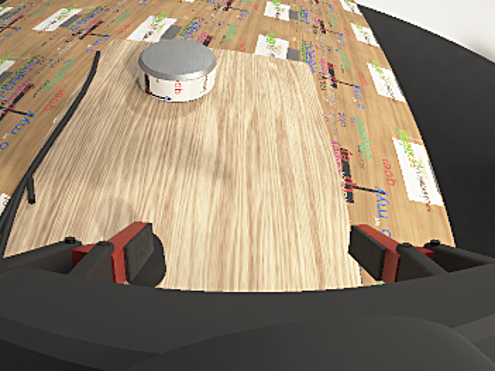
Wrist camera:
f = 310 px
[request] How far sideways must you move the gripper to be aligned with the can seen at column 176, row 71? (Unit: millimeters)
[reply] Probably 66 mm to the left.
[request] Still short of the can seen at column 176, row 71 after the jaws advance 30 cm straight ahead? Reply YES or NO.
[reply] NO
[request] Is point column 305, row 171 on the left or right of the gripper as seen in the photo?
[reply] I'm going with right.
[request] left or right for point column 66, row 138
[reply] I'd say left.
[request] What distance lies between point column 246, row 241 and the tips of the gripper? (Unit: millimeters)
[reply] It's 71 mm.
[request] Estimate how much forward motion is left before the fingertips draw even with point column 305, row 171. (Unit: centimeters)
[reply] That'd be 12.4 cm.
